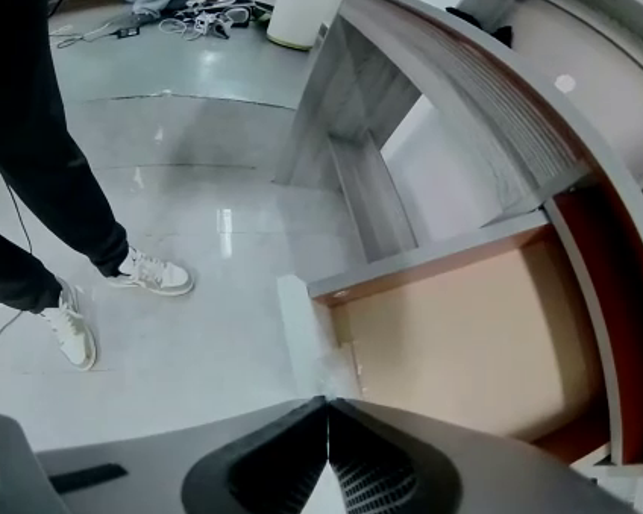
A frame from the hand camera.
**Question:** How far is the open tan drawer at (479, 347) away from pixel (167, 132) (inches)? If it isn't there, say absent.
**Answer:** 37.8

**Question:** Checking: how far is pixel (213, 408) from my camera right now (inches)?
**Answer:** 19.5

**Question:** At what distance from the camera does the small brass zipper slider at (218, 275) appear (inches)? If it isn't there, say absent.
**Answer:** absent

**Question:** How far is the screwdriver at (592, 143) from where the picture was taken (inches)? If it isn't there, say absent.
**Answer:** absent

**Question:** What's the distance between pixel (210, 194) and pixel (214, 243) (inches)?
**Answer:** 7.8

